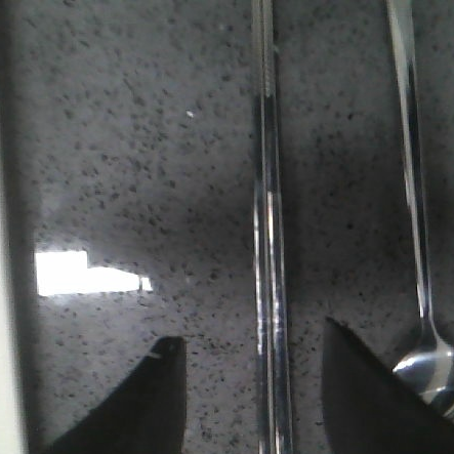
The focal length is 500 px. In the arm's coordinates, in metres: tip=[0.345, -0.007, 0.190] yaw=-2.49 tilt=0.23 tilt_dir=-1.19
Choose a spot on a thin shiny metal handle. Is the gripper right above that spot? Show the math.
Thin shiny metal handle: pixel (409, 101)
Going straight down, the gripper lands at: (245, 290)
Gap right in the image ≈ 0.063 m
Gap up in the image ≈ 0.069 m
Image right, in the arm's axes = (cos(yaw), sin(yaw)) = (cos(-2.49), sin(-2.49)) = (-0.795, -0.606)
Image up, in the arm's axes = (-sin(yaw), cos(yaw)) = (0.606, -0.795)
Move = gap right * image right + gap up * image up = 0.063 * (-0.795, -0.606) + 0.069 * (0.606, -0.795) = (-0.008, -0.093) m
Goal = tip + move = (0.345, -0.007) + (-0.008, -0.093) = (0.337, -0.100) m
Distance to move = sqrt((-0.008)^2 + (-0.093)^2) = 0.093 m
Lined up (within 0.02 m)? 0.093 >= 0.02, so no
